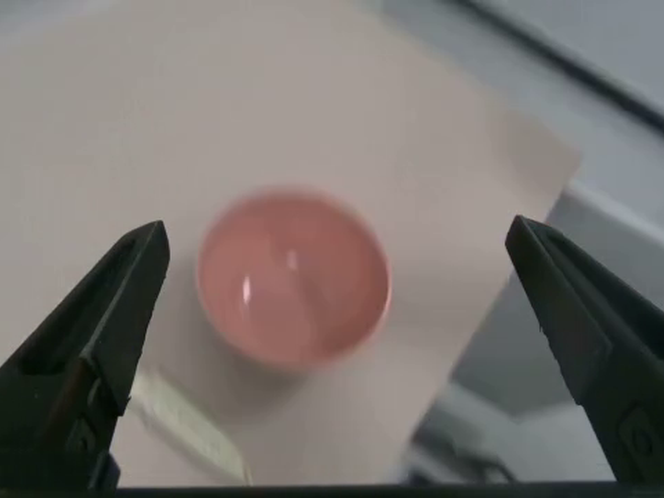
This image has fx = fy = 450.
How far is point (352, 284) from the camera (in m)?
0.385
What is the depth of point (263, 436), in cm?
34.8
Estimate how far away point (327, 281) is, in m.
0.403
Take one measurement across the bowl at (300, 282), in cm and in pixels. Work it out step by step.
True span ≈ 14.7 cm
Edges: (197, 282), (389, 282)
Span in pixels = 389 - 197 = 192 px
